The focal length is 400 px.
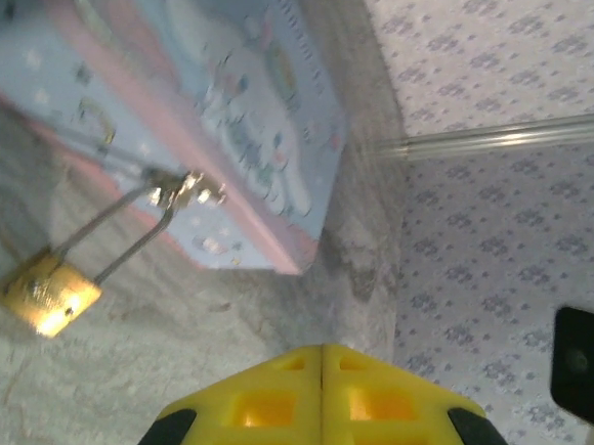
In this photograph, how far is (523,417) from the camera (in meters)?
0.619

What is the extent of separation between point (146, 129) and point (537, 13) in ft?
2.244

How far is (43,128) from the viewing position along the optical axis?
16.6cm

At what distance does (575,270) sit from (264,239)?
0.699m

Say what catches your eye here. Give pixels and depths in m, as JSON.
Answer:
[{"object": "padlock", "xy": [47, 296], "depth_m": 0.157}]

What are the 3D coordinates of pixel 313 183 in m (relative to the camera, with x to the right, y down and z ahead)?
(0.010, -0.023, 0.238)

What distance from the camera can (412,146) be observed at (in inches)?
35.74

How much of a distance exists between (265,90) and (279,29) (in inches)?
1.53

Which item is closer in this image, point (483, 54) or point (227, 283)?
point (227, 283)

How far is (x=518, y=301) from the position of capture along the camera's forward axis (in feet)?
2.283

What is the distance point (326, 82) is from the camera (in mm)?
257

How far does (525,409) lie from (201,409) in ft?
2.386

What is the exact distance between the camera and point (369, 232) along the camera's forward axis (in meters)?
0.576

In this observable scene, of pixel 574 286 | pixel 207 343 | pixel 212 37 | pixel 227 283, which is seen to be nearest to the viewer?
pixel 212 37

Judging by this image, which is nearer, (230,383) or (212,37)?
(230,383)

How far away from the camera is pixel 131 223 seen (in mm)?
213

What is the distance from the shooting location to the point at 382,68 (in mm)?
681

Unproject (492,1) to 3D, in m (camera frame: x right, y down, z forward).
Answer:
(0.298, -0.338, 0.591)
